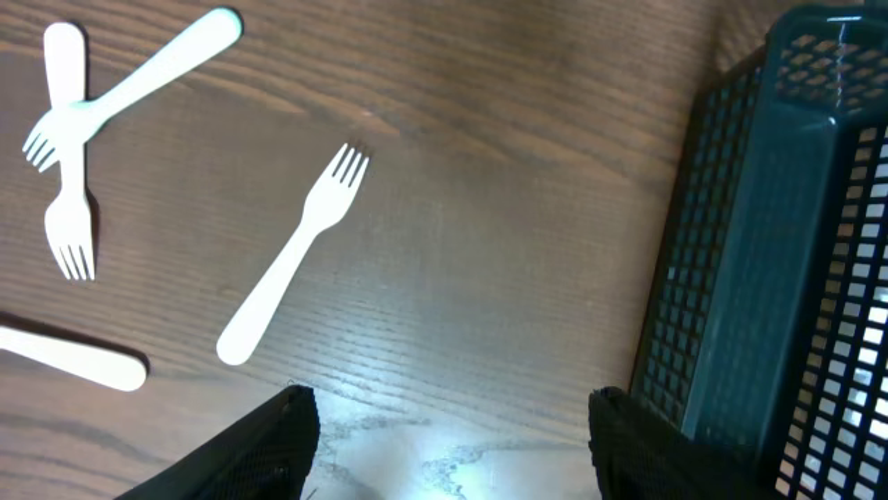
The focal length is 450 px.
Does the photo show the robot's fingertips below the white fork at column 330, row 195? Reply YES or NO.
YES.
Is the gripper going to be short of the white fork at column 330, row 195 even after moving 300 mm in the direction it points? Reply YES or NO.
NO.
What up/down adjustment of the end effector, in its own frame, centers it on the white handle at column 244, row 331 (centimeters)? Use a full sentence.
The gripper's vertical error to the white handle at column 244, row 331, expressed in its own frame, is 10.4 cm down.
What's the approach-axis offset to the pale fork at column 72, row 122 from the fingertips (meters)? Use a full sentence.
Looking down the gripper's axis, the fingertips are behind the pale fork at column 72, row 122 by 0.211 m.
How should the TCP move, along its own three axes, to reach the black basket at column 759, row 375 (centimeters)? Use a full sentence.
The fingertips will meet the black basket at column 759, row 375 after a gripper-frame move of 21.6 cm right, 14.1 cm down and 16.9 cm forward.
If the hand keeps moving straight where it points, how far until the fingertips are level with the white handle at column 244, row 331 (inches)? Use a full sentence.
To be level with the white handle at column 244, row 331, the gripper must still advance 6.7 in.
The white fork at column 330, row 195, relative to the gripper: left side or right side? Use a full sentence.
To line up with the white fork at column 330, row 195, the gripper must shift left.
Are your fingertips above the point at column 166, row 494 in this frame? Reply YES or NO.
YES.
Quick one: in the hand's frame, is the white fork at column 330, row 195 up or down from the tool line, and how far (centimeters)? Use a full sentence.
The gripper's vertical error to the white fork at column 330, row 195, expressed in its own frame, is 2.4 cm down.
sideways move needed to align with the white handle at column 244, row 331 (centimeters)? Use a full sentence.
The left-right offset of the white handle at column 244, row 331 with respect to the end effector is 13.2 cm left.
